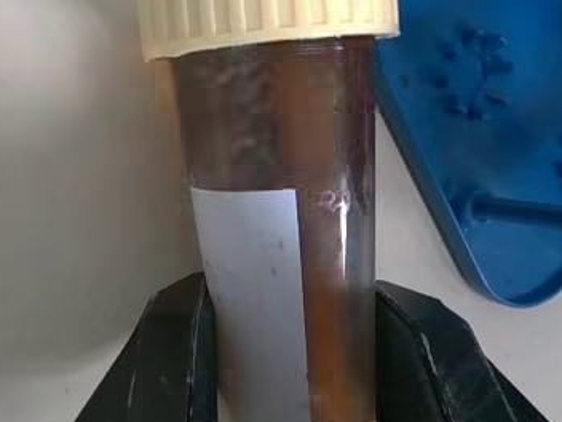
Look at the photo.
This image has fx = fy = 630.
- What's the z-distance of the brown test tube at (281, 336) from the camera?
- 3.2 in.
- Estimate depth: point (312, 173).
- 3.1 in.
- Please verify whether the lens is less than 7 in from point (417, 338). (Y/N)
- Y.
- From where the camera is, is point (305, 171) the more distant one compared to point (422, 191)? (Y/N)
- N.
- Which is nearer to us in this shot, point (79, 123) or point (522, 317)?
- Point (79, 123).
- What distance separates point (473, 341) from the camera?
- 3.0 in.
